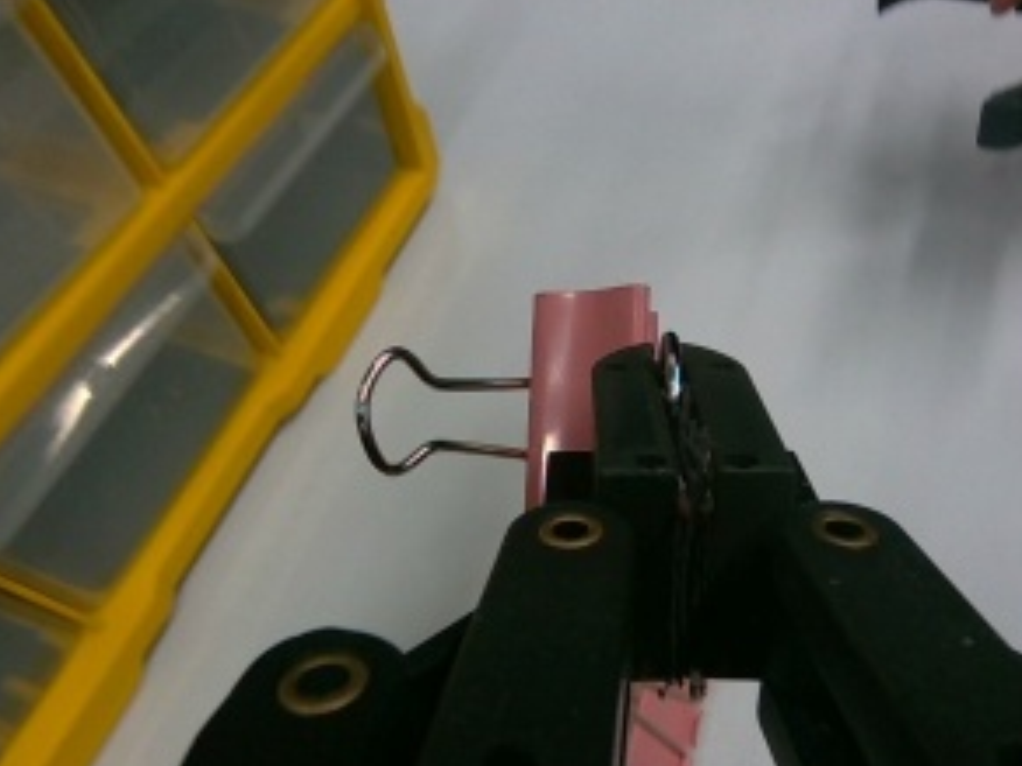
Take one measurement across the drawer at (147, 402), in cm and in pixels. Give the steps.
Real size ≈ 11.0 cm
Opposite edges: (7, 575), (224, 309)
Size in pixels = √((224 − 7)² + (575 − 309)²) = 343 px
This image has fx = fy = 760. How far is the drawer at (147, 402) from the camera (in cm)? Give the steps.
Depth = focal length × real size ÷ size in pixels = 760 × 11.0 ÷ 343 = 24.4 cm
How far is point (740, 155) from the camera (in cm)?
41.2
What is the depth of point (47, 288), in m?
0.215
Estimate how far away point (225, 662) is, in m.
0.279
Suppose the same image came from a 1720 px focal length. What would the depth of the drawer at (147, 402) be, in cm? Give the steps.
Depth = focal length × real size ÷ size in pixels = 1720 × 11.0 ÷ 343 = 55.2 cm
